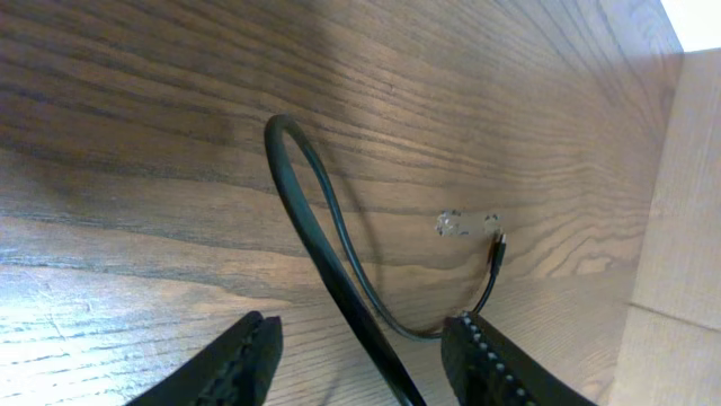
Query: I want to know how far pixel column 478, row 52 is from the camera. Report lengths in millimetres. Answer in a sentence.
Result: The estimated depth of pixel column 478, row 52 from the camera is 230 mm.
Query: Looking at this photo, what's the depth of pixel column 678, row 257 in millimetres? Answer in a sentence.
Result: The distance from the camera to pixel column 678, row 257 is 545 mm.
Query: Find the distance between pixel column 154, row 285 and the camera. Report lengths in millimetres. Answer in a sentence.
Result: The distance from the camera to pixel column 154, row 285 is 131 mm.
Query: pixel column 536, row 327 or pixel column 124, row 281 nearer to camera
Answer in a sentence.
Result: Of the two, pixel column 536, row 327 and pixel column 124, row 281, the one nearest the camera is pixel column 124, row 281.
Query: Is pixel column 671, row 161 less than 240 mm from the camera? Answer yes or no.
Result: no
